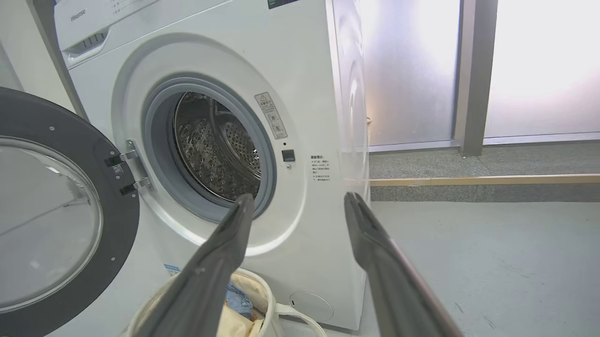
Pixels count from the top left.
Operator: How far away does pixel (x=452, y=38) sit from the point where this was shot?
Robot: About 1.019 m.
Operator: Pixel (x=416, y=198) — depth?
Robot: About 1.023 m.
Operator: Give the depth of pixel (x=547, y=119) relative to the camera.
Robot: About 1.019 m.
